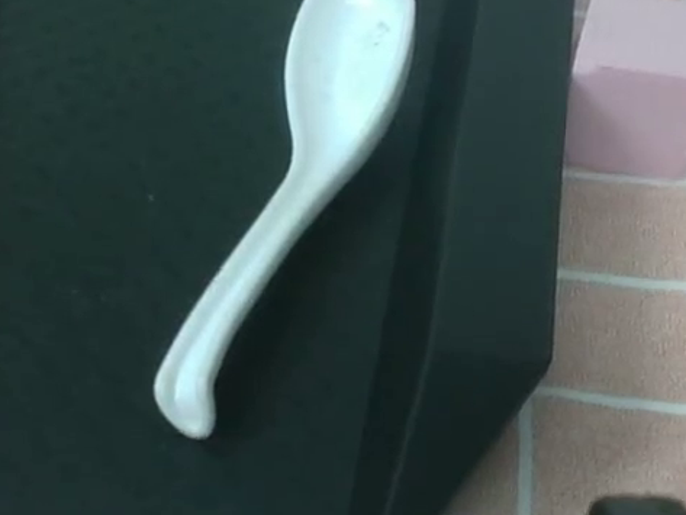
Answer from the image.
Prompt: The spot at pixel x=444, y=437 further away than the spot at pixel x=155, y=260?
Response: Nope.

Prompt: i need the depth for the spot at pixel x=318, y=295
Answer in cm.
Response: Depth: 33.2cm.

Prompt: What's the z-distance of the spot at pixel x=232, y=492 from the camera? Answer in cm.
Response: Close to 28.7cm.

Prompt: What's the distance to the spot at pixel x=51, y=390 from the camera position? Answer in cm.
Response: Somewhere near 30.9cm.

